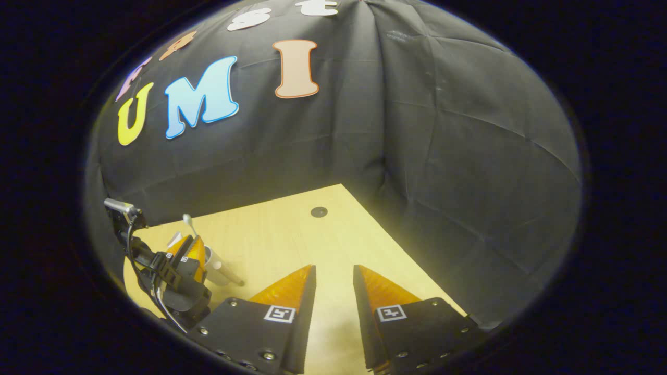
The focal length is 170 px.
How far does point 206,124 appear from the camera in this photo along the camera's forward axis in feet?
1.412

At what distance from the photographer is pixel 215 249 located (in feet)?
1.270

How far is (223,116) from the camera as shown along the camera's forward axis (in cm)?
44.6

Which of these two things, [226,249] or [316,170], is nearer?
[226,249]

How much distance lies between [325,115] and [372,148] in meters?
0.257

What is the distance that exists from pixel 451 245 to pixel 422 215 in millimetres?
171

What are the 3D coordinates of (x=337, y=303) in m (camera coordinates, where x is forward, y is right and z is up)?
(0.264, 0.007, -0.253)

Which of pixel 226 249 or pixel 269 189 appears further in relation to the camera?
pixel 269 189

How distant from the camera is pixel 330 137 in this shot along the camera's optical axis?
0.647 metres

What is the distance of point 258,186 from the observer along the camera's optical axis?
0.624 metres

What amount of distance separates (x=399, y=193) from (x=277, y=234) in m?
0.489

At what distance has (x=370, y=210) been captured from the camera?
83.2 centimetres

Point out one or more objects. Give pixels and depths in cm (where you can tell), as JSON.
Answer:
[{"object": "cable", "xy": [155, 293]}, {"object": "bare desktop", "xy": [292, 234], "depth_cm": 46.3}, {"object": "cup", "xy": [214, 262], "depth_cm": 25.2}]

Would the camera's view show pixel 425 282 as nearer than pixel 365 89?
Yes

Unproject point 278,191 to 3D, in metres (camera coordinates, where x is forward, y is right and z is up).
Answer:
(0.668, -0.234, -0.001)

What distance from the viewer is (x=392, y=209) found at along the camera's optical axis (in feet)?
2.250

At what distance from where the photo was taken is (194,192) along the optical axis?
52.4 centimetres

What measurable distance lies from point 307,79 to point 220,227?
698 mm
